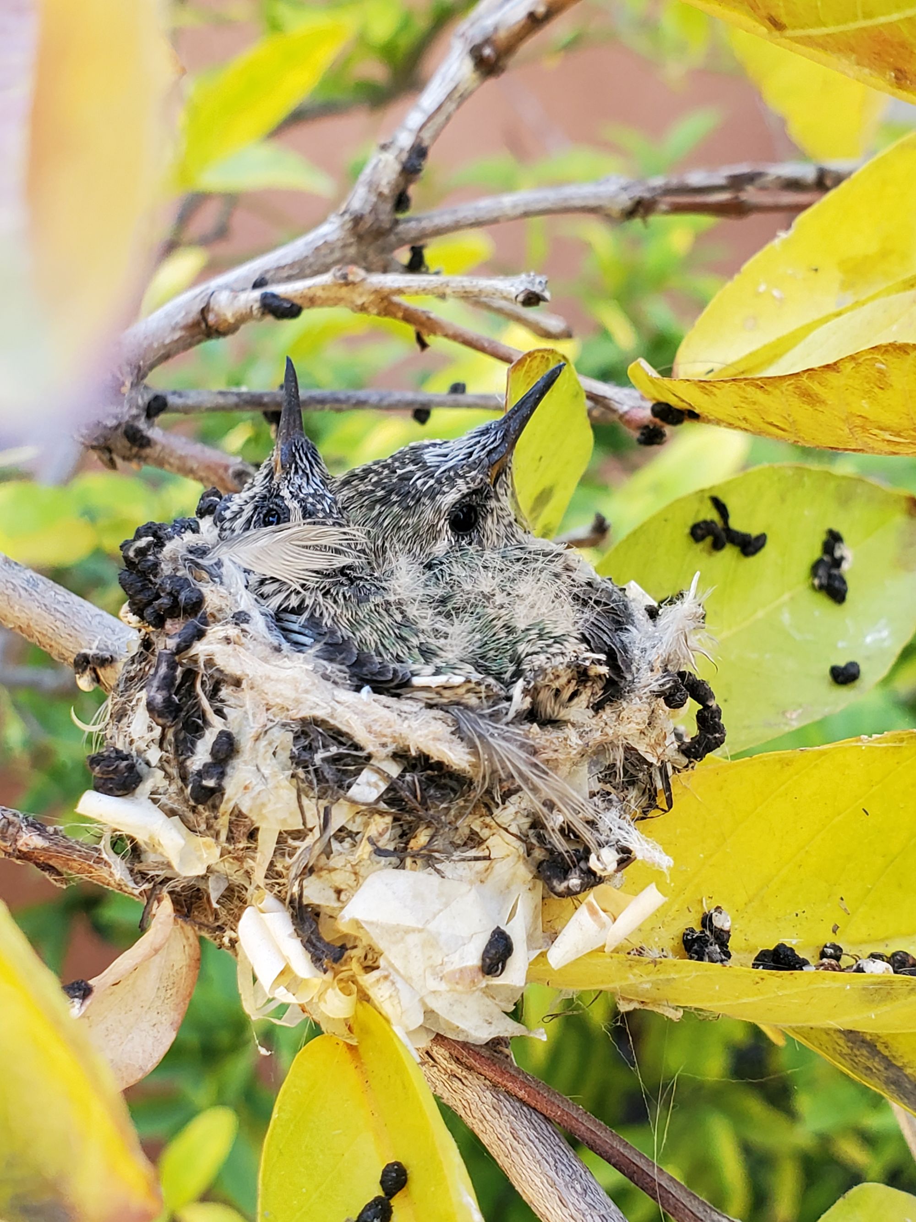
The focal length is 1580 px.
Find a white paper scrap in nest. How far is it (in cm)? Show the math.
Position in the image: (444, 951)
Edges: (363, 882), (524, 1029)
Size in the image = √((524 − 363)² + (1029 − 882)²) = 218 px
True size ≈ 1.4 cm
Distance from the camera = focal length × true size ÷ size in the image = 1580 × 1.4 ÷ 218 = 10.1 cm
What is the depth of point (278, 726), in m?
0.11
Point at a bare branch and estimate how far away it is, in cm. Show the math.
Position in the image: (639, 198)
Edges: (397, 224), (848, 176)
Size in the image = √((848 − 397)² + (224 − 176)²) = 454 px
True size ≈ 4.1 cm
Distance from the camera = focal length × true size ÷ size in the image = 1580 × 4.1 ÷ 454 = 14.3 cm
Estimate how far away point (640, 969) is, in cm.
9.5
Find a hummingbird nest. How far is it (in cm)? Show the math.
Position in the image: (386, 732)
Edges: (117, 683), (669, 791)
Size in the image = √((669 − 117)² + (791 − 683)²) = 562 px
True size ≈ 3.8 cm
Distance from the camera = focal length × true size ÷ size in the image = 1580 × 3.8 ÷ 562 = 10.7 cm
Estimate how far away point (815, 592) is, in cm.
12.7
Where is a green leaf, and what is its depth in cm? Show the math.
Position in the image: (548, 441)
Edges: (548, 348), (548, 537)
Size in the image = 537 − 348 = 189 px
True size ≈ 1.5 cm
Distance from the camera = focal length × true size ÷ size in the image = 1580 × 1.5 ÷ 189 = 12.5 cm
